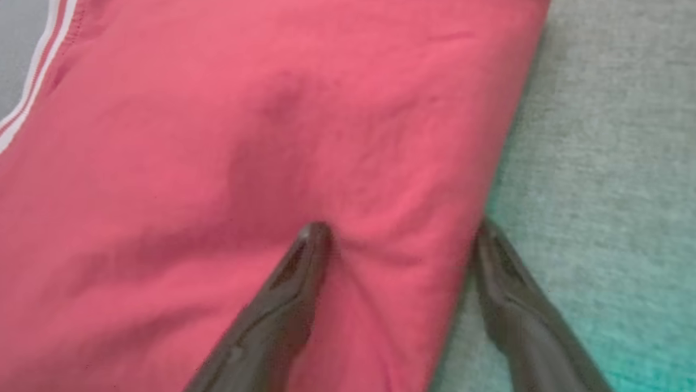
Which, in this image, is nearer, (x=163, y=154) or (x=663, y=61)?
(x=663, y=61)

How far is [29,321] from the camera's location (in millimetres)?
124

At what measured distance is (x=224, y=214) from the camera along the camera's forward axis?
111 millimetres

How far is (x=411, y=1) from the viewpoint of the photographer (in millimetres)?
111

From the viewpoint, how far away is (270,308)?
8.2 centimetres

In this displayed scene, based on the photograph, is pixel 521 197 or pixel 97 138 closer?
pixel 521 197

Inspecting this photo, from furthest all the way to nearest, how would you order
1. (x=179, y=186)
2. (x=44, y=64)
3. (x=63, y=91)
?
(x=44, y=64)
(x=63, y=91)
(x=179, y=186)

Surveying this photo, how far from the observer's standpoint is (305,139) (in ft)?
0.362

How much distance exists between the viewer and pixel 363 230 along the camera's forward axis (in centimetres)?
9.6

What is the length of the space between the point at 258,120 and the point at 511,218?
71 millimetres

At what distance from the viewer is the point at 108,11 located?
18.5 cm

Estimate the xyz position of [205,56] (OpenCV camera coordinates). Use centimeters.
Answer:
(-4.4, -4.4, 13.2)

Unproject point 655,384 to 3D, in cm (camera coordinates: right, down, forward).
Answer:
(5.6, 3.4, 6.5)

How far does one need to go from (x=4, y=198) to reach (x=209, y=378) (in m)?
0.131

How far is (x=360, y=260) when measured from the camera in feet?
0.313

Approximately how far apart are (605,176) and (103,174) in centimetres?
13.9

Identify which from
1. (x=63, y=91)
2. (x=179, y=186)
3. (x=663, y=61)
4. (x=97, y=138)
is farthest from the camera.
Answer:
(x=63, y=91)

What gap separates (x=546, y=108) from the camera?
0.094 meters

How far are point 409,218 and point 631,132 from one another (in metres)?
0.053

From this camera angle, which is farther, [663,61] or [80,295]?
[80,295]

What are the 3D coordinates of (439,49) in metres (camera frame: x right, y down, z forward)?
(0.024, -0.038, 0.102)

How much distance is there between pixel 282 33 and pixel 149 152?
0.053 meters

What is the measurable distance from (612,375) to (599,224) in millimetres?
30
